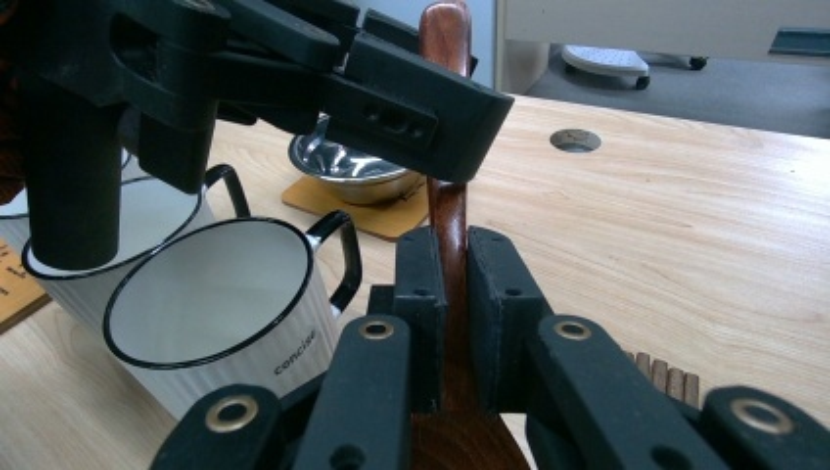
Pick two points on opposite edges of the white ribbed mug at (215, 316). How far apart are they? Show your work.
Physical size ~ 13.3 cm
Edges: (107, 341), (359, 283)
Size in the image = sqrt((359 - 107)**2 + (341 - 283)**2) = 259 px
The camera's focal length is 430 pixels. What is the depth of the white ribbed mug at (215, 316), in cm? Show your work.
Distance from the camera = focal length * physical size / size in the image = 430 * 13.3 / 259 = 22.1 cm
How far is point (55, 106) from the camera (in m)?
0.116
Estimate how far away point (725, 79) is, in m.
1.808
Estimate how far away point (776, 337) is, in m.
0.244
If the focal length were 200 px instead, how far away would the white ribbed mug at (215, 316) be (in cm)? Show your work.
Distance from the camera = focal length * physical size / size in the image = 200 * 13.3 / 259 = 10.3 cm
